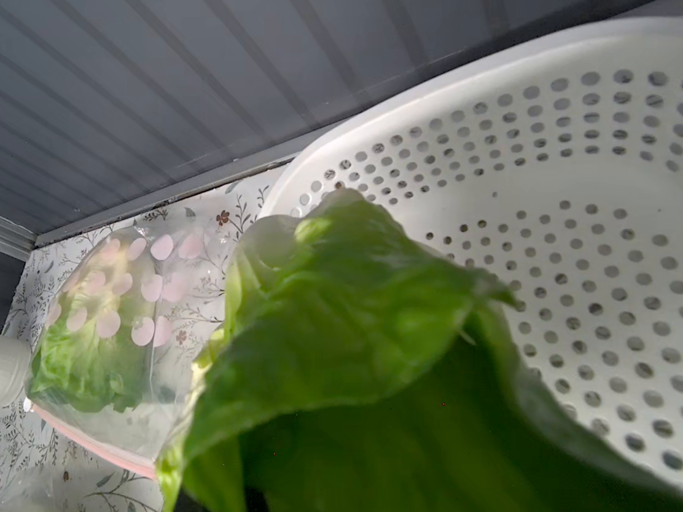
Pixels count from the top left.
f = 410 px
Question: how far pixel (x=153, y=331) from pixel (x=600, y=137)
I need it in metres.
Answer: 0.337 metres

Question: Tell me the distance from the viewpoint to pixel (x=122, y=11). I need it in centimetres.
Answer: 30.0 centimetres

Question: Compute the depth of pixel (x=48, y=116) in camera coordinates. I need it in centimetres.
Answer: 40.4 centimetres

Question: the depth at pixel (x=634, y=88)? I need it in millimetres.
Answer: 234 millimetres

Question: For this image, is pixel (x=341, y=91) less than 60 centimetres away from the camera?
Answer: yep

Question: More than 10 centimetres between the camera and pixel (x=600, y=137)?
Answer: yep

